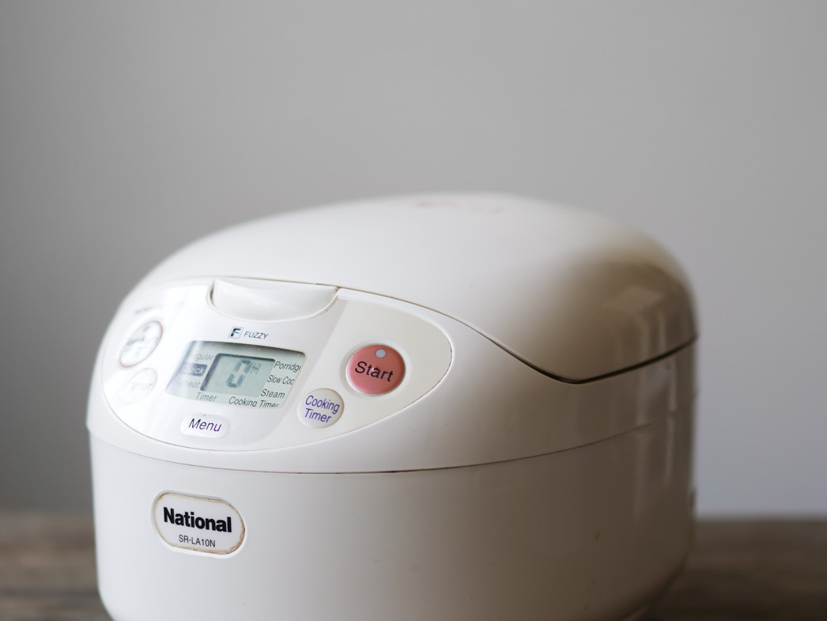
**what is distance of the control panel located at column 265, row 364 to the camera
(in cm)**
Depth: 80.5 cm.

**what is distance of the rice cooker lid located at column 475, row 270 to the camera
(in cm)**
Depth: 81.7 cm.

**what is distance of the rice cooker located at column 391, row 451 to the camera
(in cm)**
Depth: 76.9 cm.

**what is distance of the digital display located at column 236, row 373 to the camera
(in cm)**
Depth: 80.9 cm.

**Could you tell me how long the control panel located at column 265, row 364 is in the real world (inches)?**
Roughly 6.8 in at its longest.

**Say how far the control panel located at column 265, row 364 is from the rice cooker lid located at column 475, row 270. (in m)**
I'd say 0.114 m.

